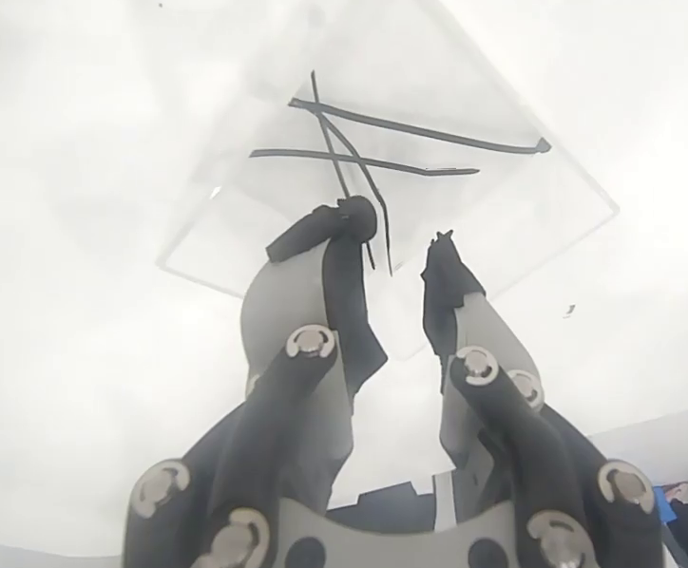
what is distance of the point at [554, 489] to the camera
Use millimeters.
66 millimeters

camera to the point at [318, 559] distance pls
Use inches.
2.5 inches

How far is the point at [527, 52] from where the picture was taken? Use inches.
4.7 inches

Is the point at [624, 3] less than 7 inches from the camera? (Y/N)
Y

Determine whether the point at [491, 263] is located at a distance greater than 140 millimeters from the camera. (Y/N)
Y

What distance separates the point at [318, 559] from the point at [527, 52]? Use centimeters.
13.7 centimeters

